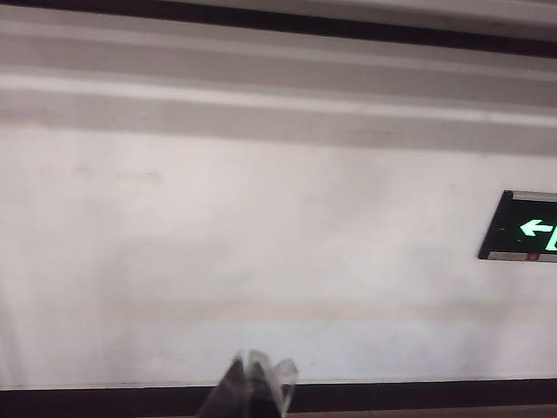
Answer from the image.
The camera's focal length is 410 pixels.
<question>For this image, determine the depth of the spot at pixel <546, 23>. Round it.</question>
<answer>68 centimeters</answer>
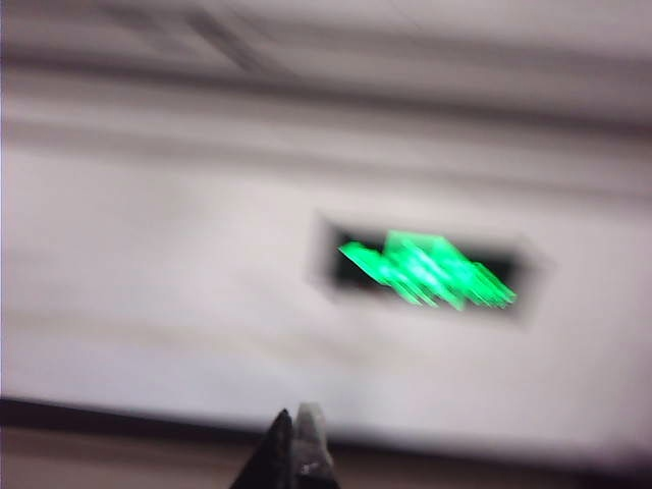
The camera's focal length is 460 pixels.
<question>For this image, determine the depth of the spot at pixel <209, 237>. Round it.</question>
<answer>64 centimeters</answer>
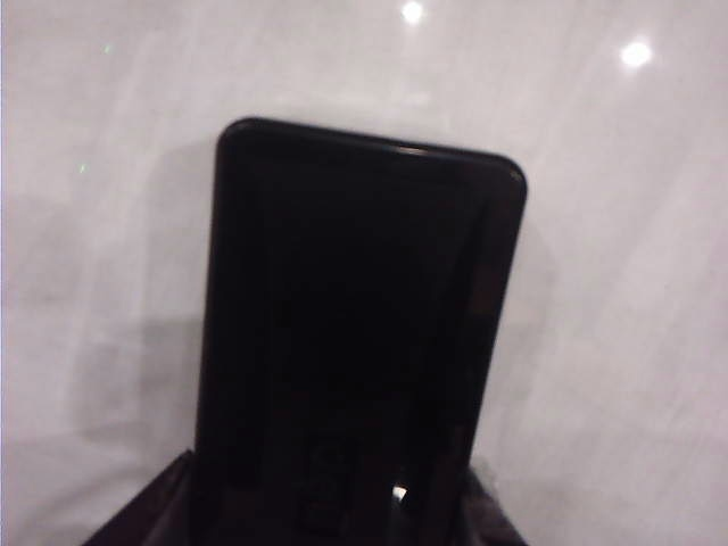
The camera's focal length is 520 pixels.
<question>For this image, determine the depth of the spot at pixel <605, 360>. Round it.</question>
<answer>13 centimeters</answer>
